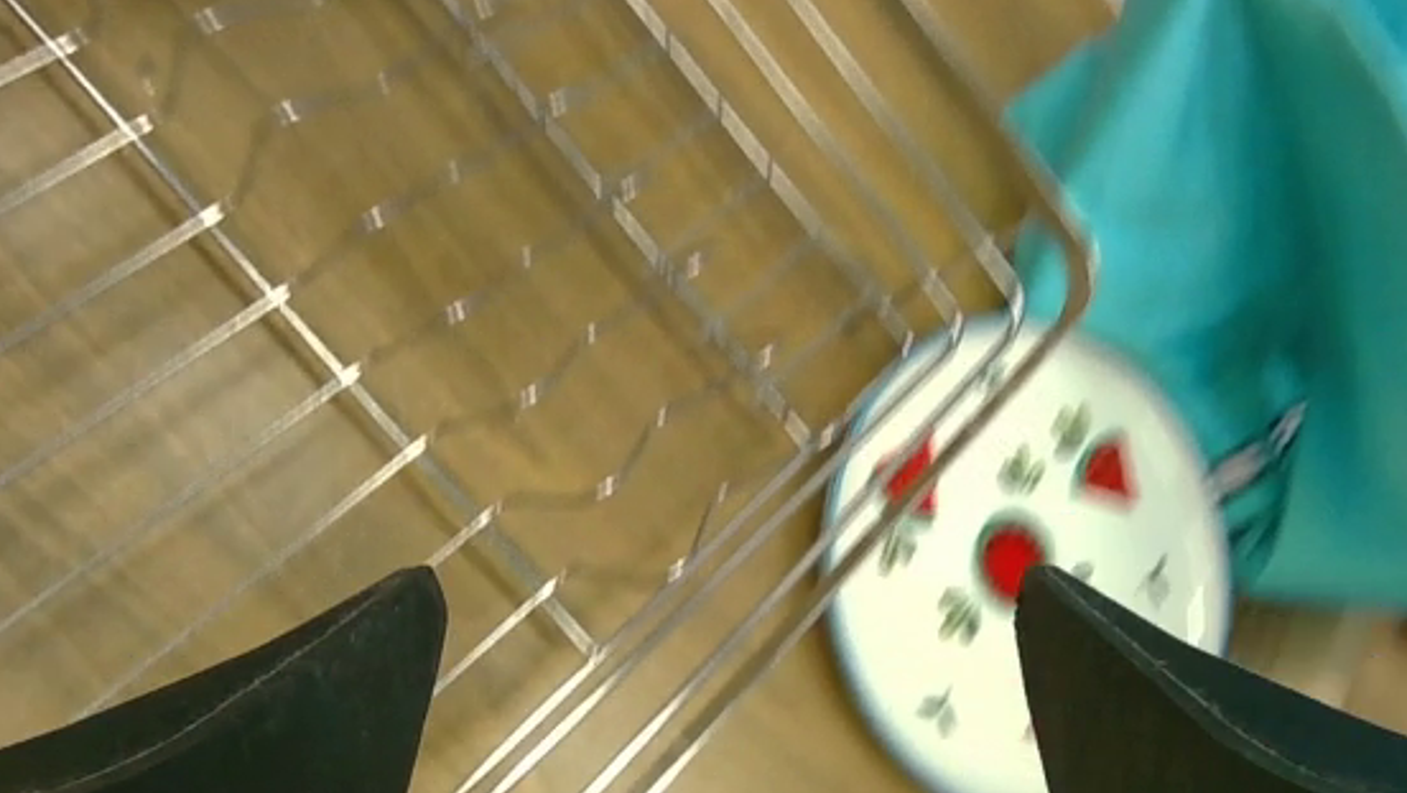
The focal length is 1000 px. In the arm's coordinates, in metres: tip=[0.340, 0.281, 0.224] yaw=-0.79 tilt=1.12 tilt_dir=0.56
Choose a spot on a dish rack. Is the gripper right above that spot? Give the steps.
Dish rack: pixel (411, 205)
Going straight down, the gripper lands at: (489, 635)
Error right in the picture ~ -0.034 m
Error up in the picture ~ 0.146 m
Picture right, in the arm's axes = (cos(yaw), sin(yaw)) = (cos(-0.79), sin(-0.79)) = (0.704, -0.710)
Picture up, in the arm's axes = (-sin(yaw), cos(yaw)) = (0.710, 0.704)
Move = error right * picture right + error up * picture up = -0.034 * (0.704, -0.710) + 0.146 * (0.710, 0.704) = (0.080, 0.127) m
Target = tip + move = (0.340, 0.281) + (0.080, 0.127) = (0.420, 0.408) m
Length of the move = sqrt(0.080**2 + 0.127**2) = 0.150 m
Lined up (within 0.02 m)? 0.150 >= 0.02, so no
